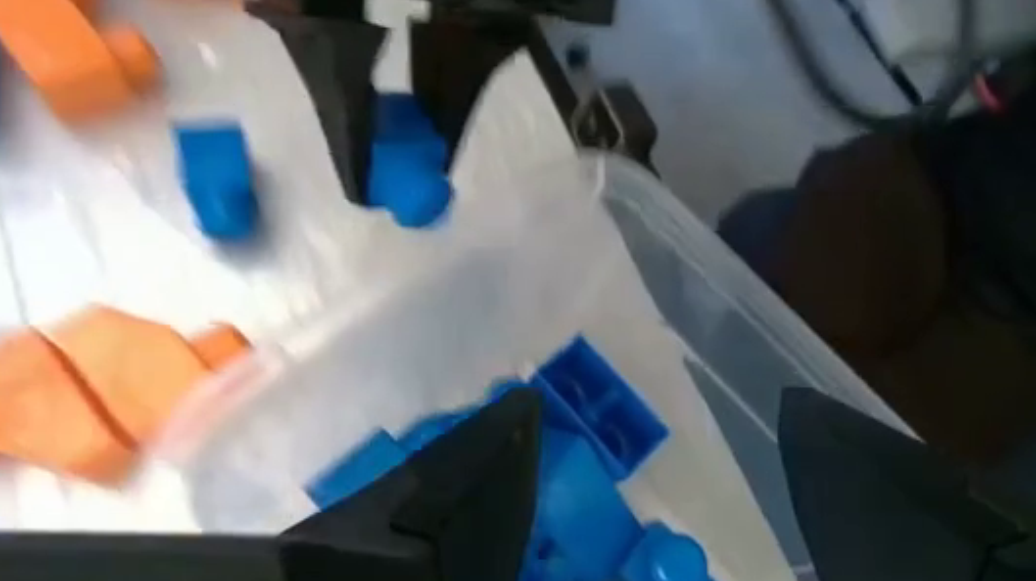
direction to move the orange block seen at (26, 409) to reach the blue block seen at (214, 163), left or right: right
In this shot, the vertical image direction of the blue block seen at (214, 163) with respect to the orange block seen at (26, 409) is up.
